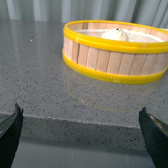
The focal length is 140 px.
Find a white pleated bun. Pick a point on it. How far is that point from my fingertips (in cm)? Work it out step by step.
Where the fingertips would meet: pixel (79, 115), depth ≈ 10.2 cm
White pleated bun: pixel (115, 34), depth ≈ 27.1 cm
Forward = object depth - fingertip depth = 27.1 - 10.2 = 16.9 cm
Right of the fingertips ≈ 8.5 cm
Down from the fingertips ≈ -12.2 cm
Total distance = sqrt(forward^2 + right^2 + down^2) = sqrt(16.9^2 + 8.5^2 + (-12.2)^2) = 22.5 cm
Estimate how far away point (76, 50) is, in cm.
24.0
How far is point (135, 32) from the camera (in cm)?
35.5
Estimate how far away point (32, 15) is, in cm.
74.3
